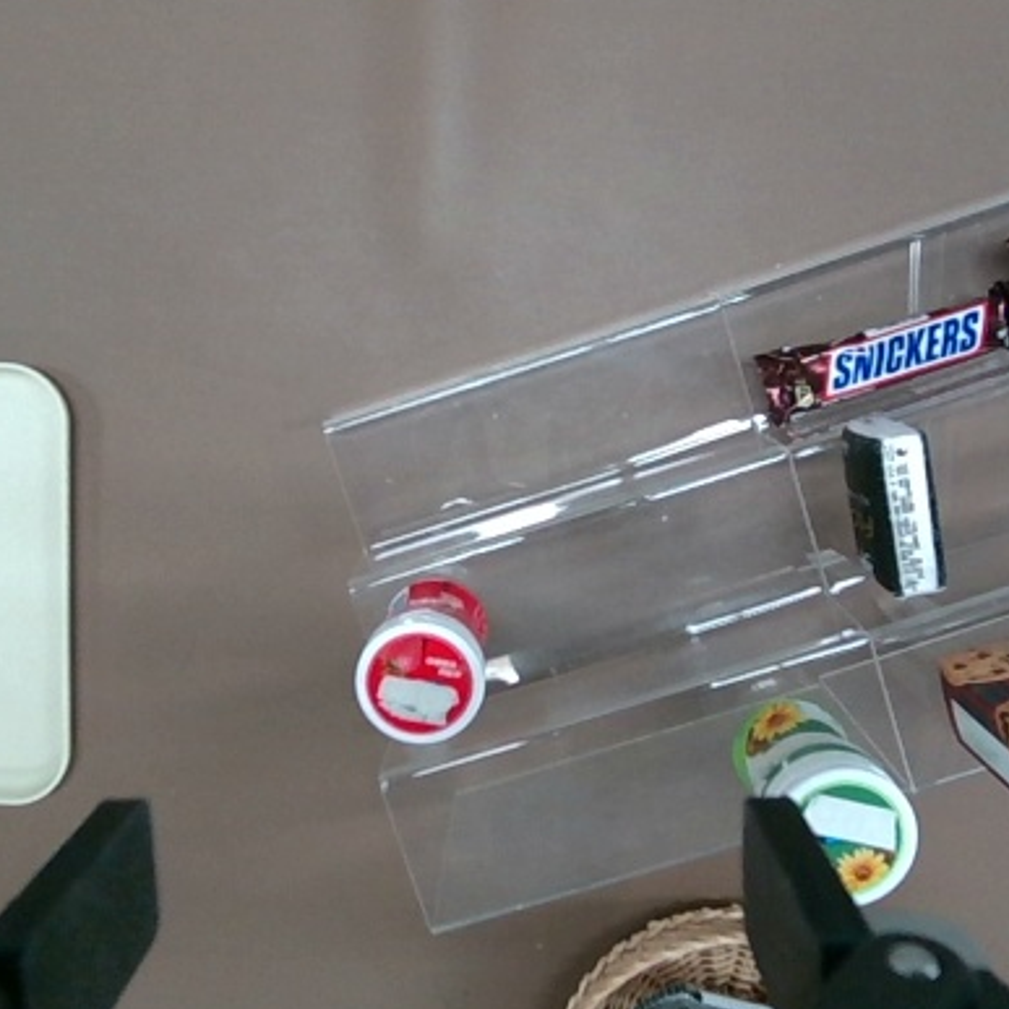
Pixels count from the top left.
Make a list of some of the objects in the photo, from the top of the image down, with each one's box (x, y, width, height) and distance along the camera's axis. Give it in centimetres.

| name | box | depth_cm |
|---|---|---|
| small black box | [842, 417, 104, 180] | 43.5 |
| white red-lidded container | [355, 579, 133, 164] | 42.0 |
| white green-lidded container | [733, 699, 185, 206] | 34.0 |

